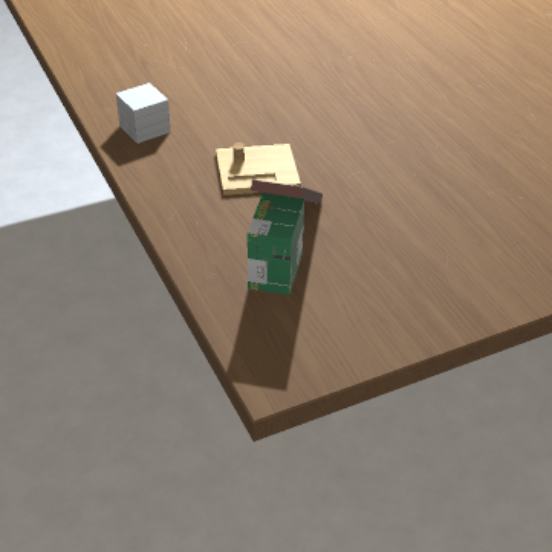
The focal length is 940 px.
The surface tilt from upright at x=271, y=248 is 0 degrees.
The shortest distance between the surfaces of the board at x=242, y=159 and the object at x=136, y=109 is 0.077 m.
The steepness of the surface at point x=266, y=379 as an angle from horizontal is 0 degrees.
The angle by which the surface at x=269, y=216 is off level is 0 degrees.
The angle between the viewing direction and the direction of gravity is 48 degrees.
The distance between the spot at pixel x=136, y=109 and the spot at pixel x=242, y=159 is 0.146 m.
